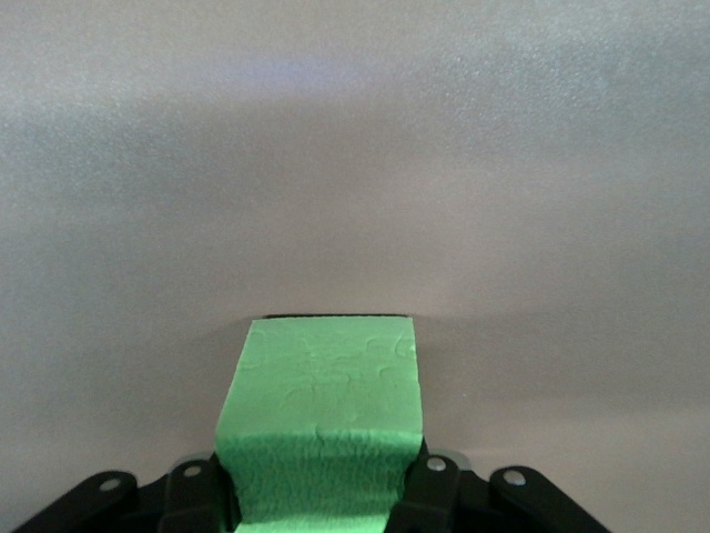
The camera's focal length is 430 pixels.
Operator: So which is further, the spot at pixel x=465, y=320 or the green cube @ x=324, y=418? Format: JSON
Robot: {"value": "spot at pixel x=465, y=320"}
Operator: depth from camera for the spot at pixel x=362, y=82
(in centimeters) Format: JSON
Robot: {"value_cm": 14}
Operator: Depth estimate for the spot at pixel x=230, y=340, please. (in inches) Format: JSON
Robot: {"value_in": 7}
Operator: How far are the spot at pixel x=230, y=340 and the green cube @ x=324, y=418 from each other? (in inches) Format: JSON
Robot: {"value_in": 3}
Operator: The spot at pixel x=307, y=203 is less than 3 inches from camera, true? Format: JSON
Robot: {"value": false}
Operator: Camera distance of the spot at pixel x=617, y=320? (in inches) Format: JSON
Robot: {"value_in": 7}
